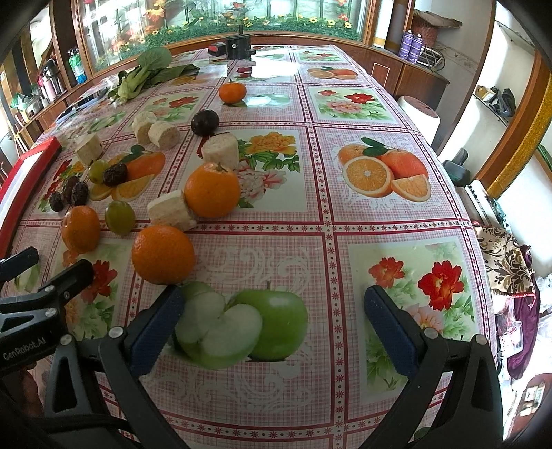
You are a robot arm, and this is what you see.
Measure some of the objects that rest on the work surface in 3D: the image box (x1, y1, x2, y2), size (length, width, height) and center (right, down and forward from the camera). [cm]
- orange fruit: [131, 225, 195, 285], [3.4, 2.6, 3.3], [-5.7, 2.0, 10.3] cm
- orange fruit: [184, 163, 241, 218], [3.2, 2.6, 3.1], [-3.7, -1.6, 12.6] cm

